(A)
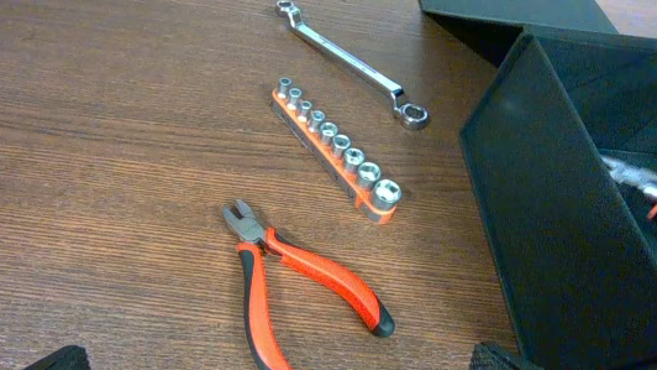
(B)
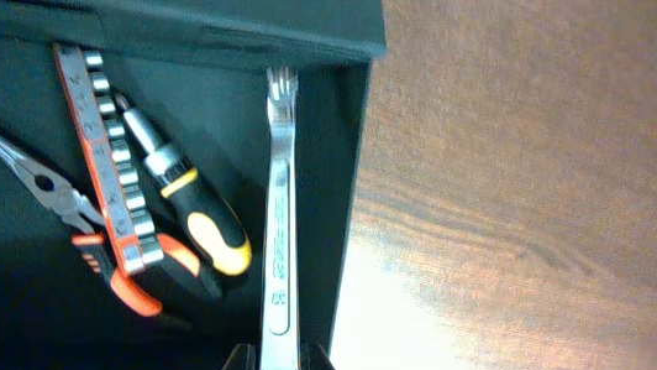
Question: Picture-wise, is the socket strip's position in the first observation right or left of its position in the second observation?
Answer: right

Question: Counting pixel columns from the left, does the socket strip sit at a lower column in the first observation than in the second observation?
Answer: no

